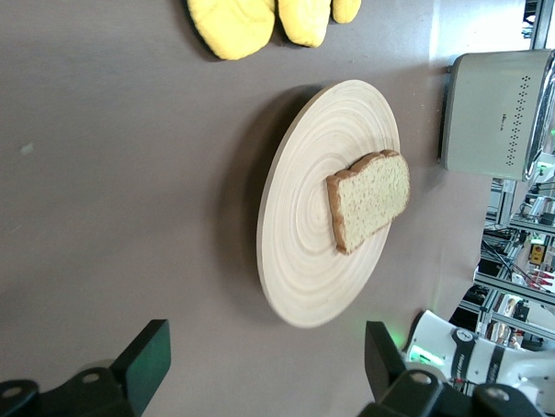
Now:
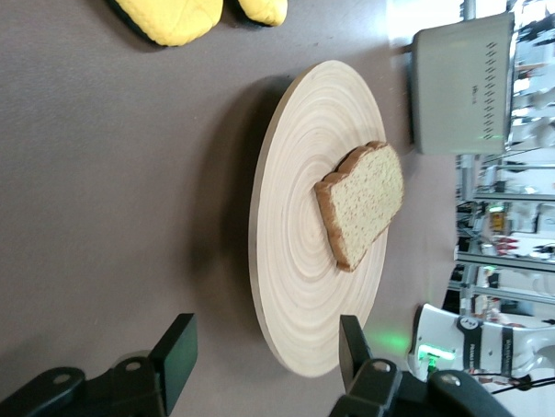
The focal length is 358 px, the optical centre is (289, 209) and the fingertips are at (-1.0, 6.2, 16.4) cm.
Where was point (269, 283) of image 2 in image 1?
[272, 244]
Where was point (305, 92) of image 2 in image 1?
[327, 102]
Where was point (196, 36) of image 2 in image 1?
[248, 54]
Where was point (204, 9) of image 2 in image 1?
[257, 35]
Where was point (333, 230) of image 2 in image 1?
[336, 217]
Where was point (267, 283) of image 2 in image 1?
[270, 244]
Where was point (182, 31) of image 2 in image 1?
[238, 50]
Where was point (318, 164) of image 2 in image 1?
[333, 160]
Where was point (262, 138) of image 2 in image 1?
[284, 133]
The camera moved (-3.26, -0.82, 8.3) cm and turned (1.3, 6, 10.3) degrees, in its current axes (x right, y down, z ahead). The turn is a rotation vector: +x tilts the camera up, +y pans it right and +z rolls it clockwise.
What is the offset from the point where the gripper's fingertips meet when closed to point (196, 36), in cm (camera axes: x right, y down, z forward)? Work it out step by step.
Match in image 1: (248, 54)
Lens distortion: small
With the camera's turn undone = (248, 54) rotated by (-1.3, -6, -10.3) degrees = (183, 74)
Shift in y = 74 − 36 = 38 px
Pixels from centre = 74 − 209 = -135 px
Depth = (focal length × move down − pixels from centre × move ahead) ÷ shift = (358 × (-0.82) − (-135) × 8.3) ÷ 38 = (-293.56 − (-1120.5)) ÷ 38 = 826.94 ÷ 38 = 21.8 cm
Right of the camera = (x − centre x) × depth ÷ focal length = (196 − 289) × 21.8 ÷ 358 = -5.7 cm
Down from the camera = (y − centre y) × depth ÷ focal length = (36 − 209) × 21.8 ÷ 358 = -10.5 cm
Offset = (right, down, depth) − fingertips = (-5.7, -10.5, 21.8) − (-1.0, 6.2, 16.4) = (-4.7, -16.7, 5.4) cm
Between the fingers? no
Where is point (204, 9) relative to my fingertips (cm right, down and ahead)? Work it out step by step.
Match in image 1: (257, 35)
Lens distortion: small
With the camera's turn undone = (257, 35) rotated by (-1.3, -6, -10.3) degrees = (189, 54)
Shift in y = 54 − 9 = 45 px
Pixels from centre = 54 − 209 = -155 px
Depth = (focal length × move down − pixels from centre × move ahead) ÷ shift = (358 × (-0.82) − (-155) × 8.3) ÷ 45 = (-293.56 − (-1286.5)) ÷ 45 = 992.94 ÷ 45 = 22.1 cm
Right of the camera ≈ -5.3 cm
Down from the camera ≈ -12.5 cm
Offset = (right, down, depth) − fingertips = (-5.3, -12.5, 22.1) − (-1.0, 6.2, 16.4) = (-4.3, -18.7, 5.7) cm
Between the fingers? no
